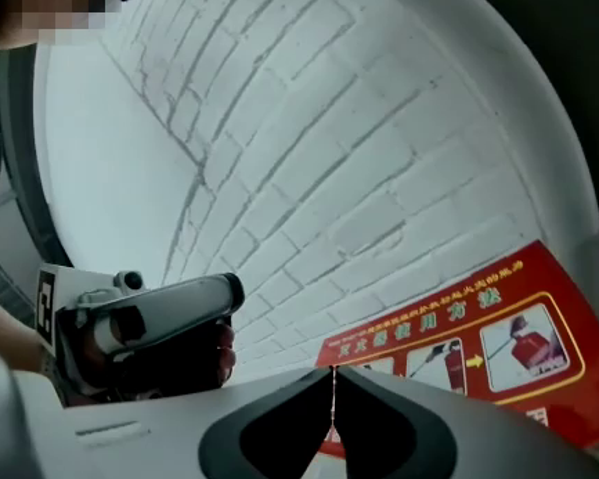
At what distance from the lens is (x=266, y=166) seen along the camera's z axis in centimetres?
34.0

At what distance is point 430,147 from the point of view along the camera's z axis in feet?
0.726

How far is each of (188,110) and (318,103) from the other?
10.18 inches

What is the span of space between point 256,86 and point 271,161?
11.7 centimetres

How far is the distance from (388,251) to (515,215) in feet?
0.644

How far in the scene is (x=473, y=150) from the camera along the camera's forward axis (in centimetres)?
19.6

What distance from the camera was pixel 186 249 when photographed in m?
0.553

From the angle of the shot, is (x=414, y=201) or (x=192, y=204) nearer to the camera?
(x=414, y=201)

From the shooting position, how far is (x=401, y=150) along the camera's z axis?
0.241 meters

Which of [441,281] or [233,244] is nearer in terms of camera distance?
[441,281]

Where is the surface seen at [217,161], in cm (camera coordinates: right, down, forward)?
(-15.1, -14.4, 37.9)

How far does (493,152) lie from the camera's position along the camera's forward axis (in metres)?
0.183

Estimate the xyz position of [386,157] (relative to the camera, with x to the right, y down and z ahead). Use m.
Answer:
(0.110, -0.111, 0.253)

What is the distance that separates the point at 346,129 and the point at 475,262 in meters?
0.270

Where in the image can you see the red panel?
(507, 346)

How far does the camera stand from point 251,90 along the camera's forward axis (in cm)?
29.6

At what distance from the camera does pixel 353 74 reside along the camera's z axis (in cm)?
22.7

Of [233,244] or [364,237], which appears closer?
[364,237]
